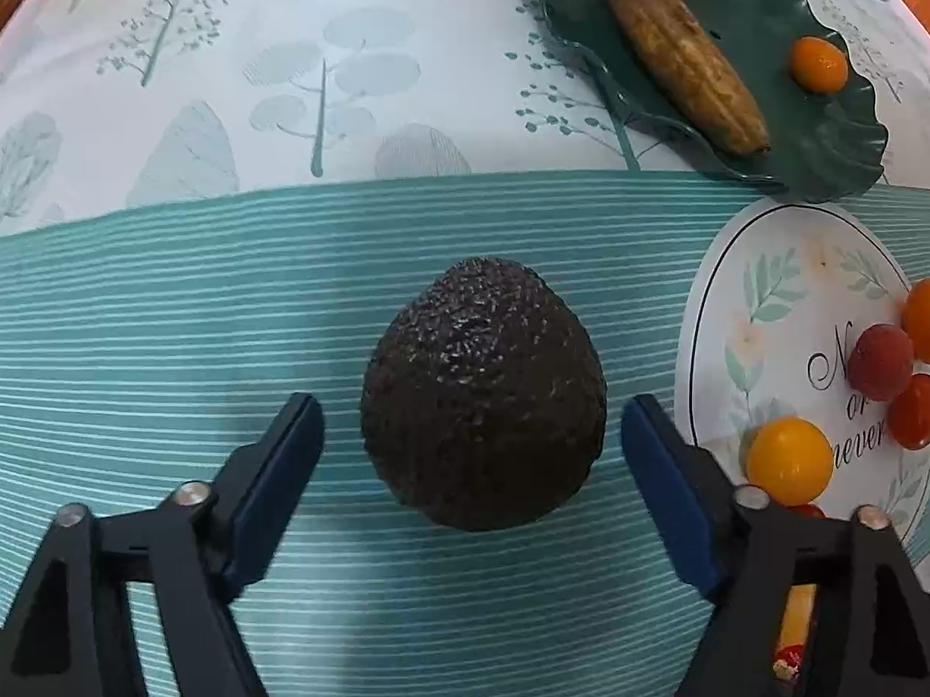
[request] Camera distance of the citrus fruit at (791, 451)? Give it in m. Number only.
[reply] 0.121
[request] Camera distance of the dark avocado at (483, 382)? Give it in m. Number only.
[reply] 0.089
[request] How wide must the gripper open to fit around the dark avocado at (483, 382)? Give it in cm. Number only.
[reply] 5.7
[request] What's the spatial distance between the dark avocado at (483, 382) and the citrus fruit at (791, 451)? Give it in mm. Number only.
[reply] 117
